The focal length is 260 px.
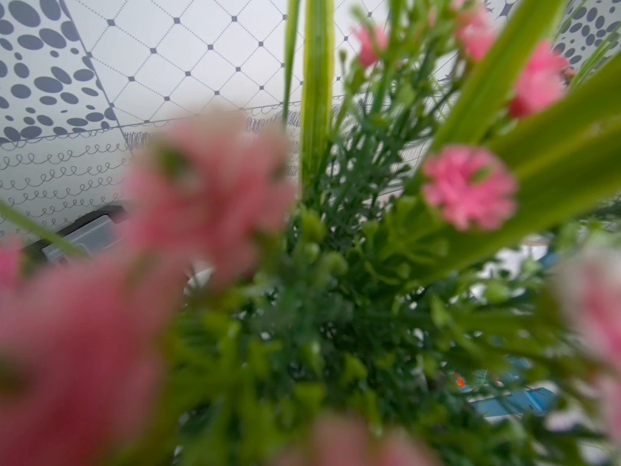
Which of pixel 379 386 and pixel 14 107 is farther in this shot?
pixel 14 107

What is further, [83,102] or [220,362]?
[83,102]

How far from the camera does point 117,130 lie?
352 millimetres

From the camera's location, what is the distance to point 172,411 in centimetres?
4.8

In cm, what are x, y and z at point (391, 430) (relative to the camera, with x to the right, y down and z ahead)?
(2.0, 4.6, 6.6)

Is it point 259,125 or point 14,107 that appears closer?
point 14,107

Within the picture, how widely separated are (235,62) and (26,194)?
353 mm

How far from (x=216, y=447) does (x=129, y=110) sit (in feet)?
1.372

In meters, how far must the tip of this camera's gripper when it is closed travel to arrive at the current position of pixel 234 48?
0.389

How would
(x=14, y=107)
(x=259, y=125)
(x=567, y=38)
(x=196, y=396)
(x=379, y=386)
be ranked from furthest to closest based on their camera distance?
(x=567, y=38)
(x=259, y=125)
(x=14, y=107)
(x=379, y=386)
(x=196, y=396)

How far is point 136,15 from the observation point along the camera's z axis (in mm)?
278

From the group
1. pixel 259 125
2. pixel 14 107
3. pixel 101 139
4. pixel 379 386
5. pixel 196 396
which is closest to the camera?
pixel 196 396

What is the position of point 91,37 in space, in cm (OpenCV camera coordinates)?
(-24.4, -20.5, 27.4)

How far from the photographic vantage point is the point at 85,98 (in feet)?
1.015

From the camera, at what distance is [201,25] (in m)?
0.311

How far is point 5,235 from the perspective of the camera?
384 millimetres

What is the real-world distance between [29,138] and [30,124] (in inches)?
0.79

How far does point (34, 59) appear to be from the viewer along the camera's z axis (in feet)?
0.872

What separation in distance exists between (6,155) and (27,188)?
54mm

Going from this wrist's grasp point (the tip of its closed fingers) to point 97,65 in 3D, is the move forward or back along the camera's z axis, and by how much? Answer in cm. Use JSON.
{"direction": "forward", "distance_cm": 19.6}

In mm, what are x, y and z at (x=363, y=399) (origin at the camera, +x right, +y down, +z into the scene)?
(13, 41, 70)

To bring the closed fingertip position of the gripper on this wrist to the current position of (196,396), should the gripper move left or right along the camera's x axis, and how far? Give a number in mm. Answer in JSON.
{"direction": "left", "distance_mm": 18}

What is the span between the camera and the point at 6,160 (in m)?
0.318

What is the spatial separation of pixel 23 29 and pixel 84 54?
0.049 meters

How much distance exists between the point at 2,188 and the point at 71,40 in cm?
22.9

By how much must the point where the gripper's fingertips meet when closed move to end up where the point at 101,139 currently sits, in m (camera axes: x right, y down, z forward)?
(-0.290, -0.172, 0.254)

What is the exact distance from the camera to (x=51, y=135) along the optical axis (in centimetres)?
32.1
